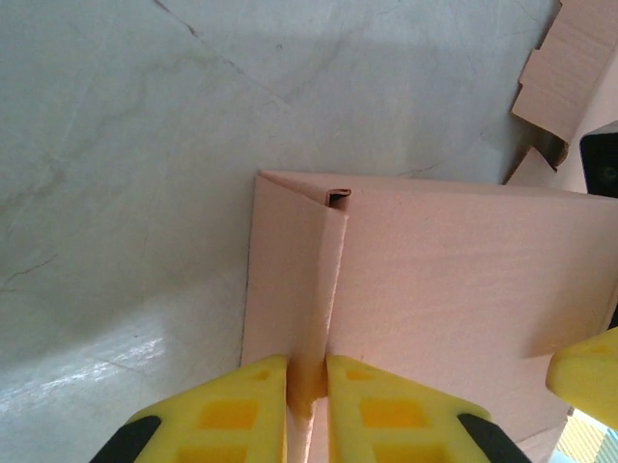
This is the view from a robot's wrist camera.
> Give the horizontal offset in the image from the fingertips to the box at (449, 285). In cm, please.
The left/right displacement of the box at (449, 285) relative to the tool tip is 3.9 centimeters right.
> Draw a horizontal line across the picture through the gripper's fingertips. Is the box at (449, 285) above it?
Yes.
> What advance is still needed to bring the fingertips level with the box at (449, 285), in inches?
Along the gripper's pointing direction, the box at (449, 285) lies ahead of the fingertips by 0.7 inches.
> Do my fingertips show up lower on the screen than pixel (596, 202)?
Yes.
